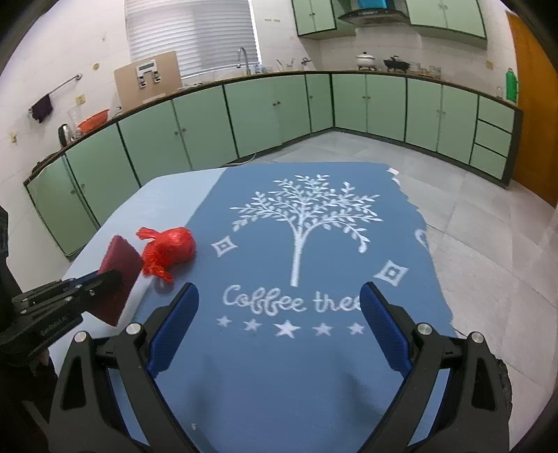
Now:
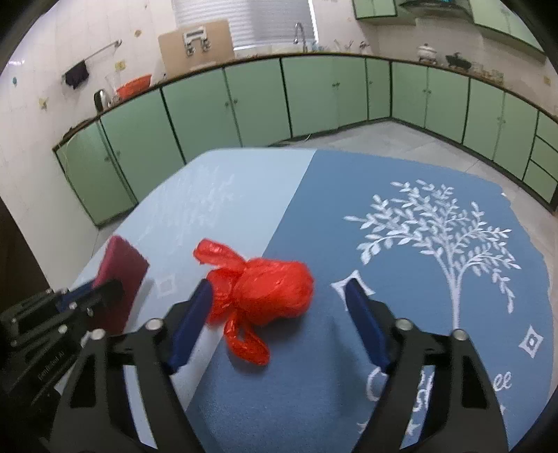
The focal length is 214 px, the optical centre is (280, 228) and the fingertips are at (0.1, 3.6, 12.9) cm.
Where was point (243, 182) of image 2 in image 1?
[173, 195]
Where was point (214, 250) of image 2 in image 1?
[147, 231]
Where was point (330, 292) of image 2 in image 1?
[210, 248]
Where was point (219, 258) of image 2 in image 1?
[149, 235]
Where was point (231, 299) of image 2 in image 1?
[153, 253]
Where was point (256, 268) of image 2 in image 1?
[162, 231]
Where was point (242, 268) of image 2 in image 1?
[158, 235]
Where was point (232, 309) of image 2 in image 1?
[154, 260]
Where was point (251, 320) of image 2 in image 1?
[162, 263]
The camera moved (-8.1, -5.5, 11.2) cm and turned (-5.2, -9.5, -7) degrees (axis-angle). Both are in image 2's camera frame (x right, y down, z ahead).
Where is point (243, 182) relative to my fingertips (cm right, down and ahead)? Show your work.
In image 1: (173, 195)
Lens distortion: too large to triangulate
Estimated depth: about 29.2 cm
Right of the camera: about -5.2 cm
Down from the camera: about -6.4 cm
Offset = (right, down, depth) - fingertips = (-5.2, -6.4, 29.2) - (0.1, 3.6, 12.9) = (-5.3, -10.0, 16.3) cm
If I closed now, would that point be between the fingertips? no
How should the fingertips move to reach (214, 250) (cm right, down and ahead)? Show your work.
In image 1: (147, 231)
Lens distortion: too large to triangulate
Estimated depth: about 15.5 cm
Right of the camera: about -4.9 cm
Down from the camera: about 1.7 cm
Offset = (right, down, depth) - fingertips = (-4.9, 1.7, 15.5) - (0.1, 3.6, 12.9) = (-5.0, -1.9, 2.6) cm
If I closed now, would that point be between the fingertips? no
